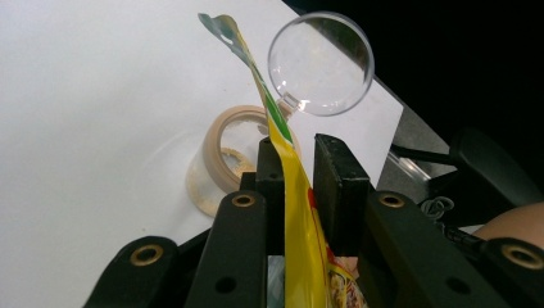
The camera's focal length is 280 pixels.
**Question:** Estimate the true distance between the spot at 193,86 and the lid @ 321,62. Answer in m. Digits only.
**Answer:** 0.174

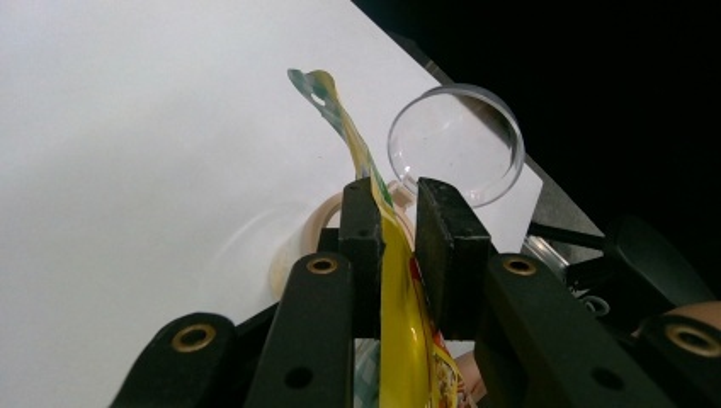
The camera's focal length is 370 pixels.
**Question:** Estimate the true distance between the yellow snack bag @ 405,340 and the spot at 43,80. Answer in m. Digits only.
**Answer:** 0.329

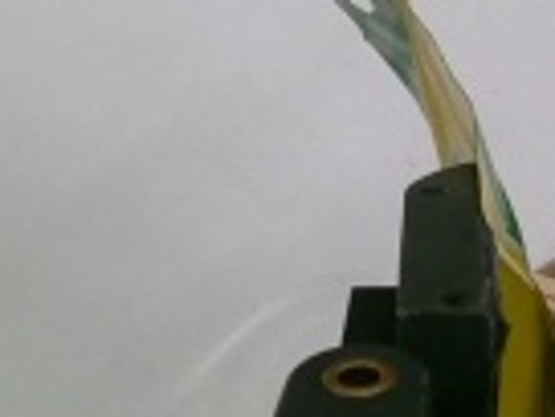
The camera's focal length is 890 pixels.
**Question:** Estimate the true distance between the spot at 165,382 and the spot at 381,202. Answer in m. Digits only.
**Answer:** 0.106

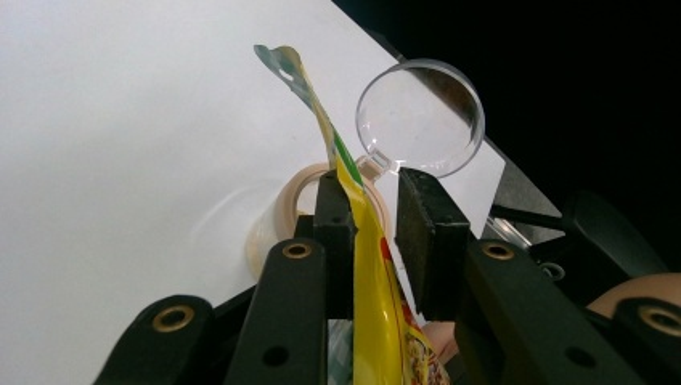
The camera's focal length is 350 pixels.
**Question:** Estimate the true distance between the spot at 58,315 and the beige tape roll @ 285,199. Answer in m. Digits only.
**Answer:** 0.161

